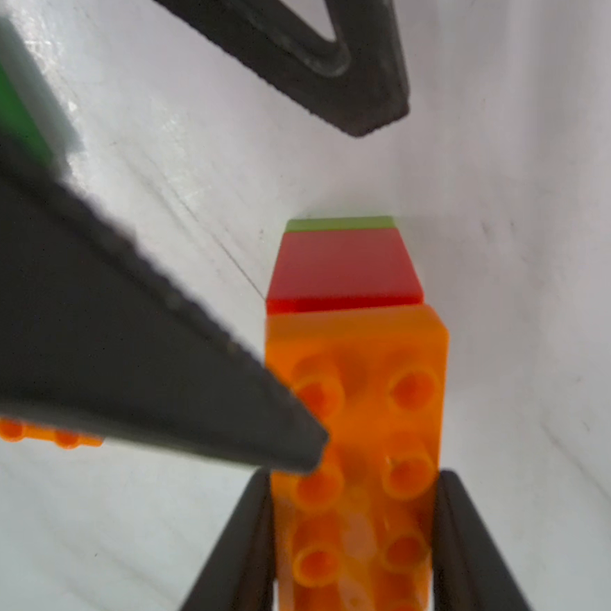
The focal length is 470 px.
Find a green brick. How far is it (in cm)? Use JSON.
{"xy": [350, 222], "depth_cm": 13.6}
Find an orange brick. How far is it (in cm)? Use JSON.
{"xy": [360, 361], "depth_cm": 7.7}
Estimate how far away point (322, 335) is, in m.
0.077
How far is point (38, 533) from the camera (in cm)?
16.8
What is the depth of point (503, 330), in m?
0.150
